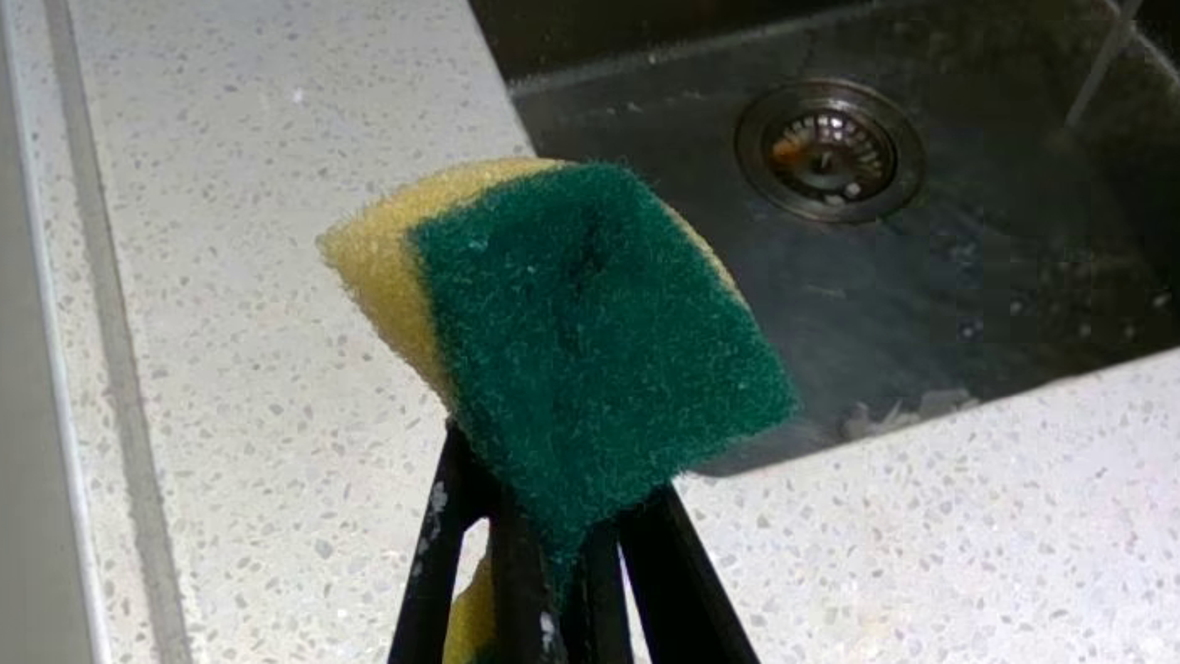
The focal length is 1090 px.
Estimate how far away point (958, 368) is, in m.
0.602
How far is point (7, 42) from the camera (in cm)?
34.2
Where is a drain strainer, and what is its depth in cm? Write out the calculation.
Pixel: (829, 147)
Endpoints: (737, 150), (921, 150)
Apparent size = 921 - 737 = 184 px
Physical size ~ 11.3 cm
Distance = focal length * physical size / apparent size = 1090 * 11.3 / 184 = 66.9 cm
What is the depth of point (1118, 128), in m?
0.671
